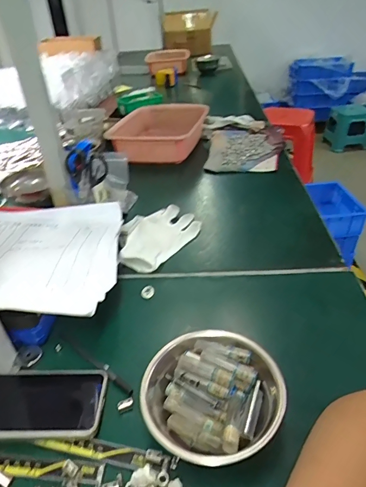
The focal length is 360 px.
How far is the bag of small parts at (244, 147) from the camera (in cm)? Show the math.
Opposite edges: (209, 148), (284, 148)
Actual size ≈ 18.5 cm
Apparent size = 284 − 209 = 75 px
Depth = focal length × actual size / apparent size = 360 × 18.5 / 75 = 88.8 cm
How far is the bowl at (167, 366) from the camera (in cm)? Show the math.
Opposite edges: (139, 398), (286, 398)
Actual size ≈ 13.8 cm
Apparent size = 286 − 139 = 147 px
Depth = focal length × actual size / apparent size = 360 × 13.8 / 147 = 33.8 cm
